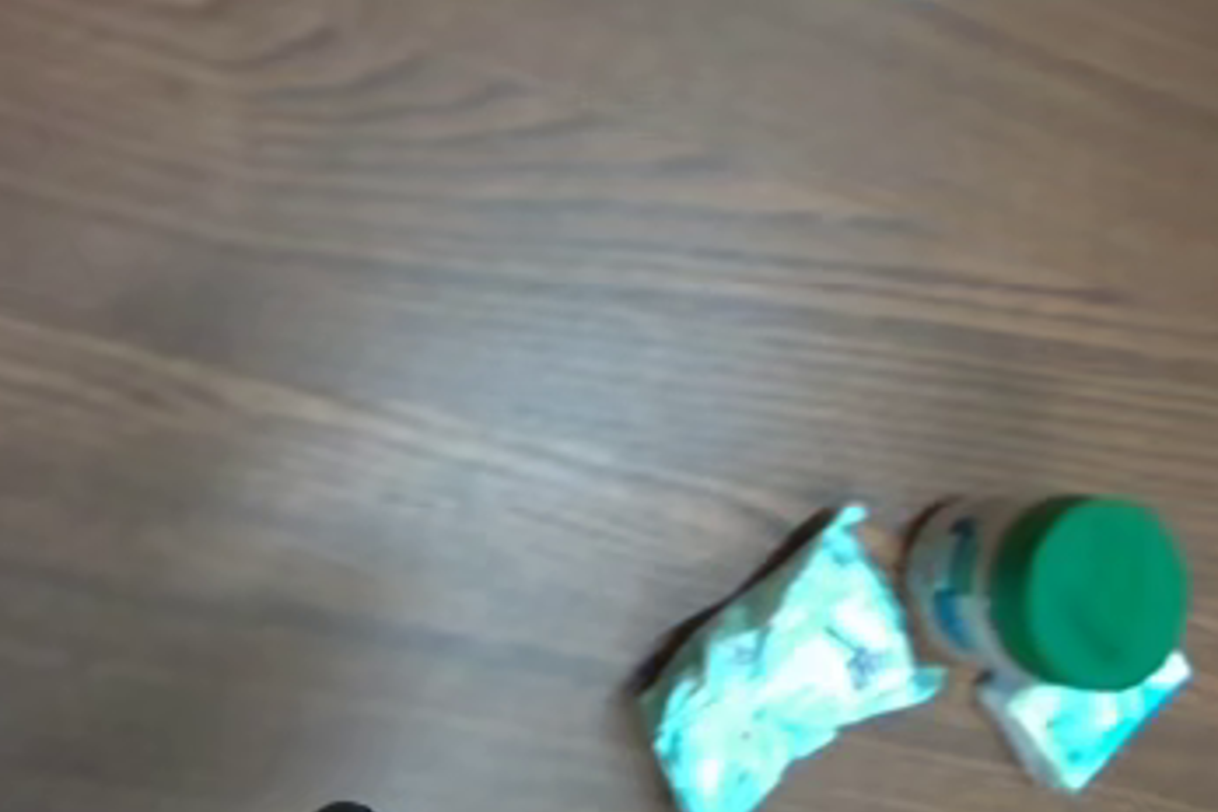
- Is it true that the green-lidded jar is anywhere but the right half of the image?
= no
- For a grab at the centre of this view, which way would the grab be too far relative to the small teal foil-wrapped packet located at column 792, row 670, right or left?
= left
